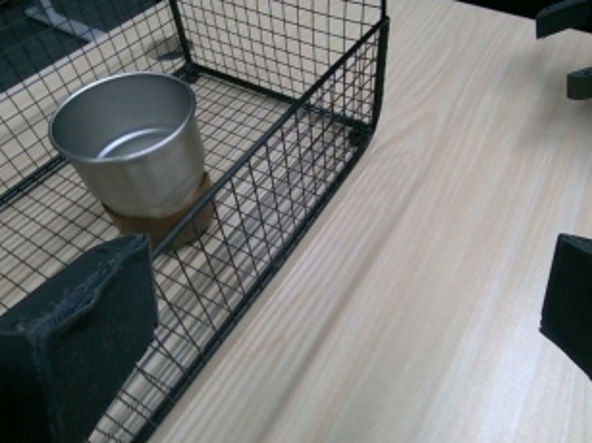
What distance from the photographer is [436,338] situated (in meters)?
0.242

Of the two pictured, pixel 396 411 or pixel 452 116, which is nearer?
pixel 396 411

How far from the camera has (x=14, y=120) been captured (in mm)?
386

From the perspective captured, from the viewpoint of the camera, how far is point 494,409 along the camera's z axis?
0.216 meters

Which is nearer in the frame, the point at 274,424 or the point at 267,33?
the point at 274,424

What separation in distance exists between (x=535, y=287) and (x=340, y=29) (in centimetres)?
34.4

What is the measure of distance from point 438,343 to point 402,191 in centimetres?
11.9

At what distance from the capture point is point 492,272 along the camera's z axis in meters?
0.266

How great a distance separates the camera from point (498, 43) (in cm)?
43.1

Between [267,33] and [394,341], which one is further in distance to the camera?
[267,33]

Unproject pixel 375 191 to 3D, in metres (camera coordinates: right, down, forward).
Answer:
(0.060, -0.023, 0.314)

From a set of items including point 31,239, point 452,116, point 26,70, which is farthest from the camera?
point 26,70

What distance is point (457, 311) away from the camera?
0.826ft

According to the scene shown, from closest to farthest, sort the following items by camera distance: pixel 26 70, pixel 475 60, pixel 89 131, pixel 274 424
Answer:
pixel 274 424, pixel 89 131, pixel 475 60, pixel 26 70

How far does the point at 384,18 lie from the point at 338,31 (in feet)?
0.706

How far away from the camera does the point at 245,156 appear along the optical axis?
192mm

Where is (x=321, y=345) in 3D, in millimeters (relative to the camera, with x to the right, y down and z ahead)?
(15, 72, 243)

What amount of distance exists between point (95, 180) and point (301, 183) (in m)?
0.146

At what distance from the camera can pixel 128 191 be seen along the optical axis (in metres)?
0.227

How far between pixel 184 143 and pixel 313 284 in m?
0.116

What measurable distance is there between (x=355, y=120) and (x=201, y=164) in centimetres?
15.2

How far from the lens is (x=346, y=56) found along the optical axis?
0.770 ft

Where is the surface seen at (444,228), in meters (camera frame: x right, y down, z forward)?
(0.105, 0.005, 0.290)
